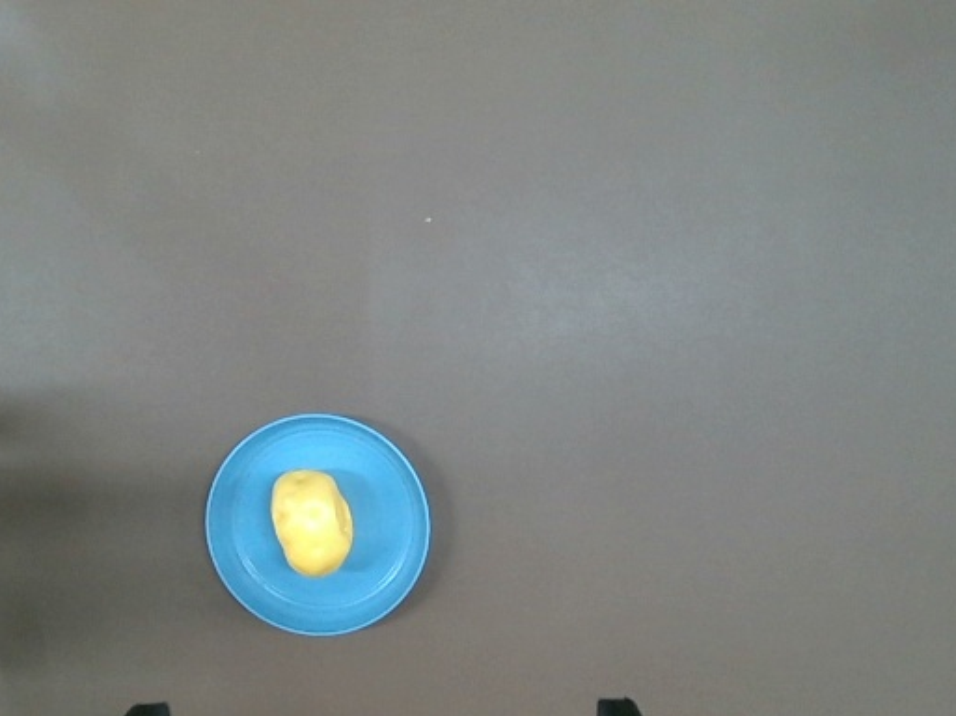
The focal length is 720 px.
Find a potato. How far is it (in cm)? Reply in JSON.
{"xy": [312, 524], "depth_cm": 59.8}
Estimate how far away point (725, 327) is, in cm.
61.9
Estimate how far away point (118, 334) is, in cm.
64.1
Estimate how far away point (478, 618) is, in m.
0.657
